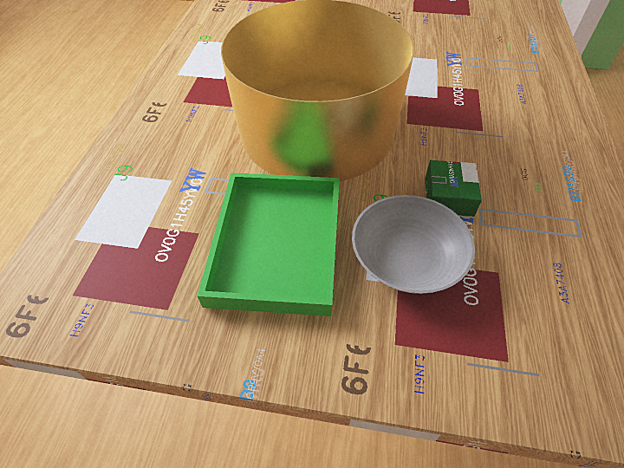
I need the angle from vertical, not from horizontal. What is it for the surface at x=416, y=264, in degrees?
about 90 deg
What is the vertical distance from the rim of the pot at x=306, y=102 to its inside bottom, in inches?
about 5.0 in
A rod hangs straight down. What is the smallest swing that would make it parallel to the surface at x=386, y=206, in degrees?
about 31 deg
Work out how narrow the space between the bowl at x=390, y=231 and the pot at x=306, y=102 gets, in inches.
about 2.9 in
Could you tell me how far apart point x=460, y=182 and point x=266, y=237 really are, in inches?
about 9.9 in
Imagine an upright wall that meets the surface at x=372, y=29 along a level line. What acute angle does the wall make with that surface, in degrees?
about 1 deg
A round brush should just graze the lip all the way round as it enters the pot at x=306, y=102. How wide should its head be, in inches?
about 9.5 in
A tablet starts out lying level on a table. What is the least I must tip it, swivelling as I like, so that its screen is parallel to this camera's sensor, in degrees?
about 37 deg
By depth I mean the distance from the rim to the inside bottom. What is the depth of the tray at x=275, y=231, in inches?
about 0.8 in
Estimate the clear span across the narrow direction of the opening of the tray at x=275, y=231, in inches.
about 5.1 in
